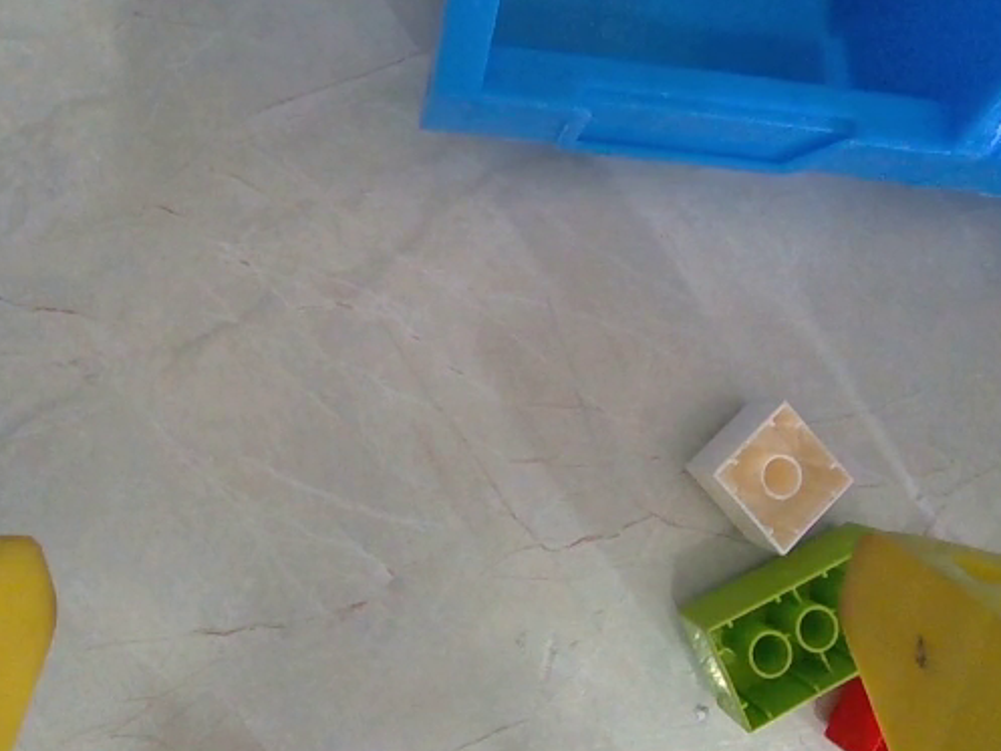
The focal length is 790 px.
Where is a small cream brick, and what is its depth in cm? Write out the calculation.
Location: (766, 470)
Endpoints: (727, 517), (813, 435)
Apparent span = sqrt((813 - 727)^2 + (517 - 435)^2) = 119 px
Real span: about 3.5 cm
Depth = focal length * real span / apparent span = 790 * 3.5 / 119 = 23.2 cm
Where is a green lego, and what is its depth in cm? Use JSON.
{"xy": [766, 635], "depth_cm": 22.6}
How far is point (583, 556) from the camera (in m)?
0.240
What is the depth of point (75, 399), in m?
0.226
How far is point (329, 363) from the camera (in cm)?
23.7
